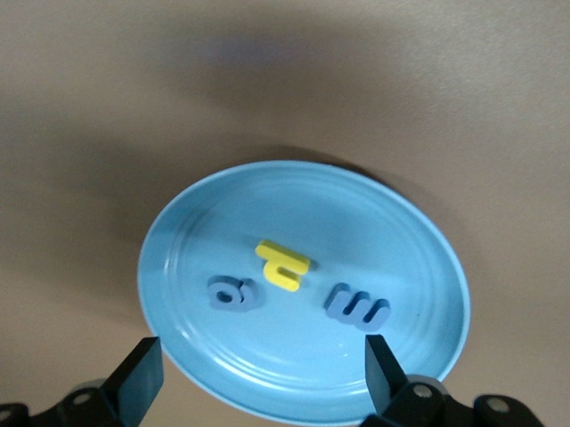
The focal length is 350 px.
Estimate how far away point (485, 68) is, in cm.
15.5
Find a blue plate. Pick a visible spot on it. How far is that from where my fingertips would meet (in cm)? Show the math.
Where the fingertips would meet: at (264, 340), depth ≈ 16.4 cm
Blue plate: at (283, 362), depth ≈ 24.9 cm
Forward = object depth − fingertip depth = 24.9 − 16.4 = 8.5 cm
Right of the fingertips ≈ 0.8 cm
Down from the fingertips ≈ 4.8 cm
Total distance = √(forward² + right² + down²) = √(8.5² + 0.8² + 4.8²) = 9.8 cm
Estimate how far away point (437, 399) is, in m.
0.10
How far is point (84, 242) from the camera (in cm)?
24.1
